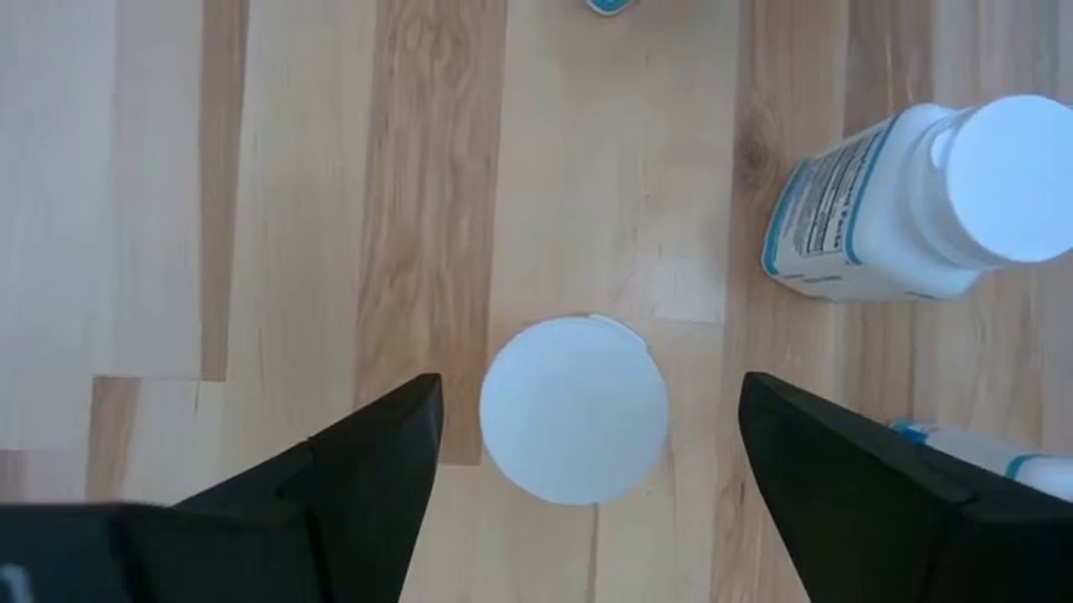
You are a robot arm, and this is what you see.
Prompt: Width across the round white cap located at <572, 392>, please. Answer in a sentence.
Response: In reality, the round white cap located at <572, 392> is 0.044 m wide.

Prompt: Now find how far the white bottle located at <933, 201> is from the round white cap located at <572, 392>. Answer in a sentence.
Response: The 3D distance between the round white cap located at <572, 392> and the white bottle located at <933, 201> comes to 0.096 m.

